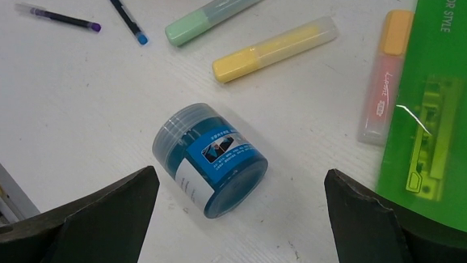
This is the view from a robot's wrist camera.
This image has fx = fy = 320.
> Quick check: is the orange-yellow highlighter at [321, 31] too wide for fingers that open to 5 cm?
No.
> In screen terms, is the orange highlighter at [378, 112] up or down from the orange-yellow highlighter at [321, 31]?
down
> From the viewpoint of the camera, is the orange-yellow highlighter at [321, 31] to the right or left of the green folder at [446, 167]?
left
> Do you think the orange highlighter at [378, 112] is too wide for the gripper fingers if they open to 1 cm?
Yes.
